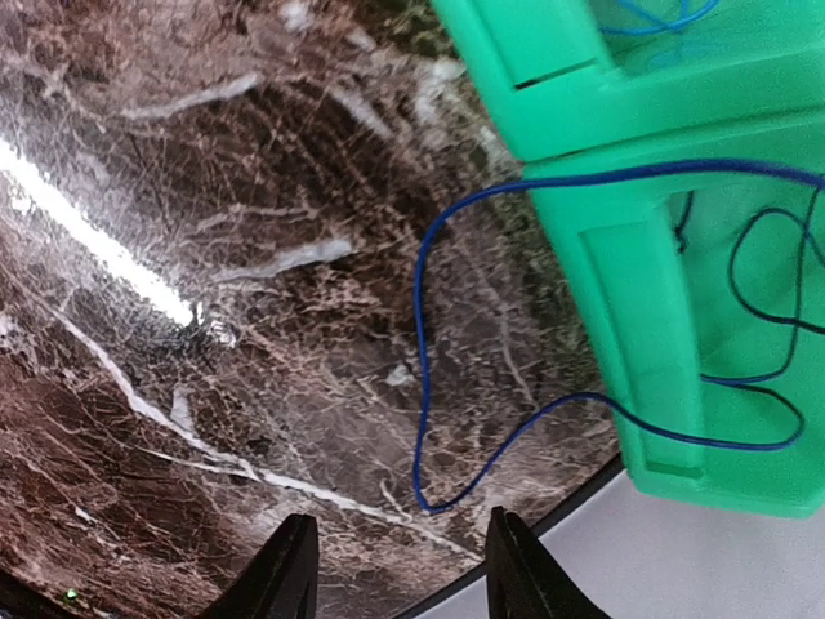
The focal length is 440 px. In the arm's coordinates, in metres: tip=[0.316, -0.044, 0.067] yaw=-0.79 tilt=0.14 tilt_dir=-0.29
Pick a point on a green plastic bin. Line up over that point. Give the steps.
Green plastic bin: pixel (580, 99)
Going straight down, the gripper lands at: (381, 409)
Error right in the image ~ 0.034 m
Error up in the image ~ 0.093 m
Image right, in the arm's axes = (cos(yaw), sin(yaw)) = (cos(-0.79), sin(-0.79)) = (0.704, -0.710)
Image up, in the arm's axes = (-sin(yaw), cos(yaw)) = (0.710, 0.704)
Move = error right * image right + error up * image up = 0.034 * (0.704, -0.710) + 0.093 * (0.710, 0.704) = (0.090, 0.041) m
Goal = tip + move = (0.316, -0.044) + (0.090, 0.041) = (0.406, -0.003) m
Length of the move = sqrt(0.090**2 + 0.041**2) = 0.099 m
Lined up to begin with (within 0.02 m)? 0.099 >= 0.02, so no
